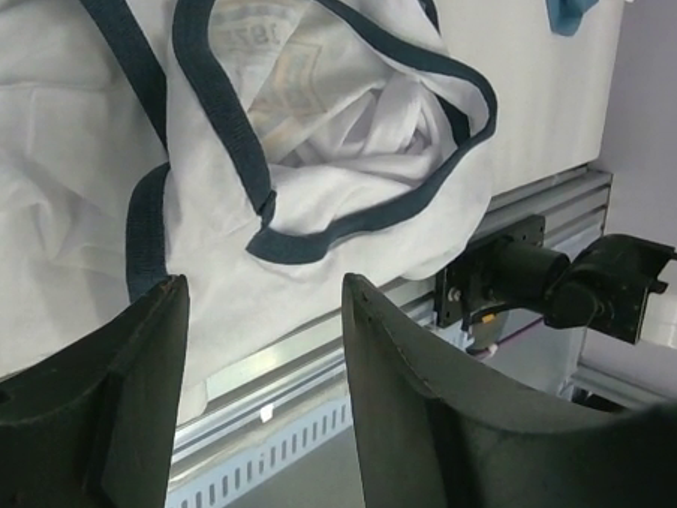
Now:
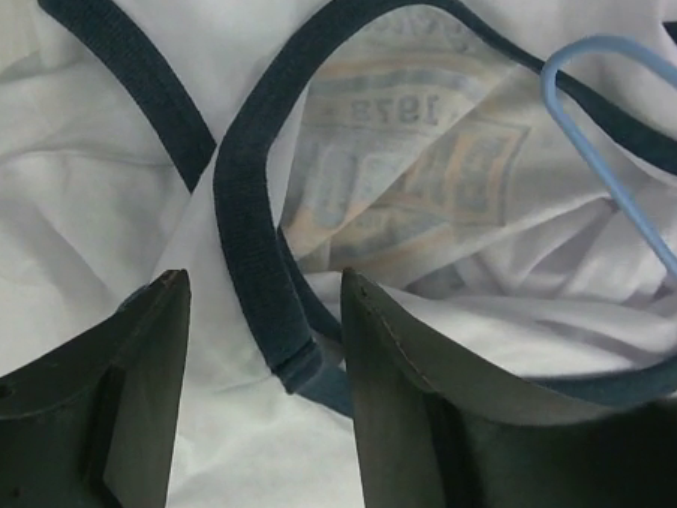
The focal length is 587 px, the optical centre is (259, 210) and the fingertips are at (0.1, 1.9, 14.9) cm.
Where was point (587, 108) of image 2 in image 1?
[358, 29]
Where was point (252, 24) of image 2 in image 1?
out of view
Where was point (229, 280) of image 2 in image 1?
[224, 151]
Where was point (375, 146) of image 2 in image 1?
[248, 61]
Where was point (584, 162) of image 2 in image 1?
[355, 66]
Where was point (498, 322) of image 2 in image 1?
[345, 171]
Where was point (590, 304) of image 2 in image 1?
[380, 157]
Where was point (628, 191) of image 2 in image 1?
[384, 81]
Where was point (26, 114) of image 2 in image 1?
out of view
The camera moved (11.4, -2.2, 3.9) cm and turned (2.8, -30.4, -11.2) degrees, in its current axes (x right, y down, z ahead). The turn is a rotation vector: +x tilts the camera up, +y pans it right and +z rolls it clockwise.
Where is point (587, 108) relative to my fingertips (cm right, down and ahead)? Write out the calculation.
In image 1: (358, 29)
Lens distortion: small
Corrected for the turn = (358, 29) rotated by (-2.8, 30.4, 11.2) degrees = (790, 76)
Disparity in x = 790 - 587 = 203 px
Pixels from centre = 790 - 259 = 531 px
Depth = (focal length * move right - pixels from centre * move ahead) / disparity = (587 * 11.4 - 531 * 3.9) / 203 = (6691.8 - 2070.9) / 203 = 4620.9 / 203 = 22.8 cm
Right of the camera ~ 12.9 cm
Down from the camera ~ -4.0 cm
From the fingertips = (right, down, depth) - fingertips = (12.9, -4.0, 22.8) - (0.1, 1.9, 14.9) = (12.8, -5.9, 7.9) cm
Would closing now pinch that exact spot? no
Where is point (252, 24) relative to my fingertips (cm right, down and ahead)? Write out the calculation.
In image 1: out of view, so can't triangulate
Depth by eye ~ 20.0 cm
Right of the camera = (x - centre x) * depth / focal length = (252 - 259) * 20.0 / 587 = -0.2 cm
Down from the camera = (y - centre y) * depth / focal length = (24 - 210) * 20.0 / 587 = -6.3 cm
From the fingertips = (right, down, depth) - fingertips = (-0.2, -6.3, 20.0) - (0.1, 1.9, 14.9) = (-0.3, -8.2, 5.1) cm
Would closing now pinch that exact spot? no
